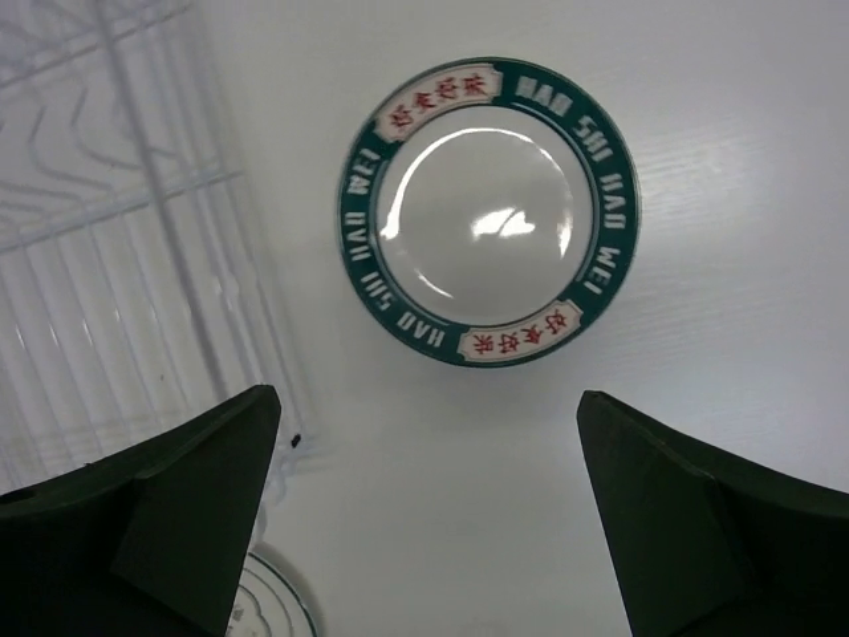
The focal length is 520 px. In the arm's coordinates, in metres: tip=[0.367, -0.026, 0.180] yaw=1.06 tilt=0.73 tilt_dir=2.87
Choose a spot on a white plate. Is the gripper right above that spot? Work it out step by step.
White plate: at (491, 198)
Where the gripper would land: (489, 315)
Error right in the image ≈ 0.002 m
Error up in the image ≈ 0.072 m
Image right, in the arm's axes = (cos(yaw), sin(yaw)) = (cos(1.06), sin(1.06)) = (0.489, 0.872)
Image up, in the arm's axes = (-sin(yaw), cos(yaw)) = (-0.872, 0.489)
Move = error right × image right + error up × image up = 0.002 × (0.489, 0.872) + 0.072 × (-0.872, 0.489) = (-0.062, 0.037) m
Goal = tip + move = (0.367, -0.026) + (-0.062, 0.037) = (0.305, 0.011) m
Length of the move = √((-0.062)² + 0.037²) = 0.072 m
Lined up (within 0.02 m)? 0.072 ≥ 0.02, so no
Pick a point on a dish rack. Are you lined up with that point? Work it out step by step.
Dish rack: at (139, 312)
Where the gripper would land: (489, 315)
Error right in the image ≈ -0.263 m
Error up in the image ≈ -0.003 m
Image right, in the arm's axes = (cos(yaw), sin(yaw)) = (cos(1.06), sin(1.06)) = (0.489, 0.872)
Image up, in the arm's axes = (-sin(yaw), cos(yaw)) = (-0.872, 0.489)
Move = error right × image right + error up × image up = -0.263 × (0.489, 0.872) + (-0.003) × (-0.872, 0.489) = (-0.126, -0.231) m
Goal = tip + move = (0.367, -0.026) + (-0.126, -0.231) = (0.241, -0.257) m
Length of the move = √((-0.126)² + (-0.231)²) = 0.263 m
Lined up (within 0.02 m)? 0.263 ≥ 0.02, so no
